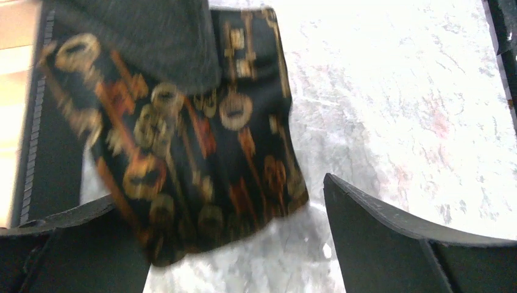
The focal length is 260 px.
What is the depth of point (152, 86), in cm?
7.5
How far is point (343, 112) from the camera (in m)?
0.198
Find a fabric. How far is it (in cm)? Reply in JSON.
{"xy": [198, 168], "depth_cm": 8.1}
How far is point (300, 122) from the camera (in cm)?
19.9
